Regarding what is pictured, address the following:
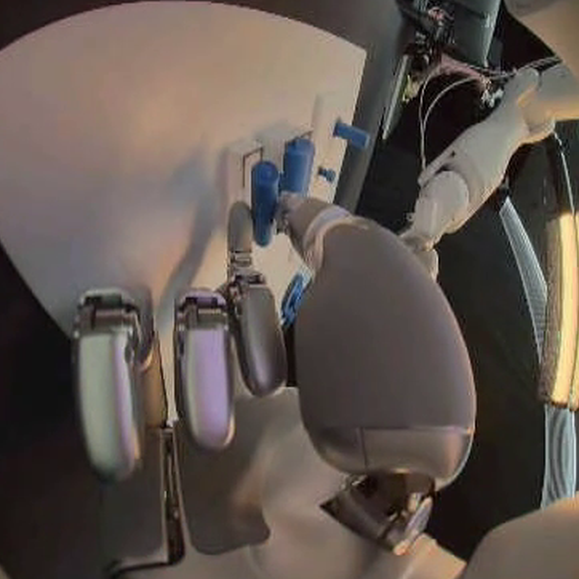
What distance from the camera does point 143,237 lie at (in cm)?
8.8

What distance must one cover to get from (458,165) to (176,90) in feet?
1.50

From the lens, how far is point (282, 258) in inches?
10.38

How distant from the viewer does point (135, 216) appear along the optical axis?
0.261 ft

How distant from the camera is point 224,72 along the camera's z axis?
8.4cm

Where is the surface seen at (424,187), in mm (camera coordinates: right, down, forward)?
(261, -150, 344)

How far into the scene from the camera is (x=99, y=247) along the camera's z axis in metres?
0.07

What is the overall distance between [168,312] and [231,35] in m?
0.13

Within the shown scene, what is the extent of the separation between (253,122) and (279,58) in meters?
0.04

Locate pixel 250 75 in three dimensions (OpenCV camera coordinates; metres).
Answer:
(-0.022, -0.099, 0.098)

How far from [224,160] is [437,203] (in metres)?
0.37

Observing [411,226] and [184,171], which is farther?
[411,226]

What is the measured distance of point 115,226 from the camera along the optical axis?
7.3 cm

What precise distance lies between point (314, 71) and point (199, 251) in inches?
6.11

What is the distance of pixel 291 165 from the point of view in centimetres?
13.8

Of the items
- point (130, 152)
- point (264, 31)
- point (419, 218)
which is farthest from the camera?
point (419, 218)

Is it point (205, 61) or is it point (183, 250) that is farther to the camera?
point (183, 250)

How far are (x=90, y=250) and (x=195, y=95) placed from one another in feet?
0.24

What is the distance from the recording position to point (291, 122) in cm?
15.4

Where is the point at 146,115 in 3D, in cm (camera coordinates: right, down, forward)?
(-5.8, -5.5, 6.3)

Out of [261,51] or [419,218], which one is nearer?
[261,51]

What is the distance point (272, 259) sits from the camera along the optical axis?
0.24 meters

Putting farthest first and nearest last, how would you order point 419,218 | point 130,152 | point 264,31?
point 419,218 > point 264,31 > point 130,152
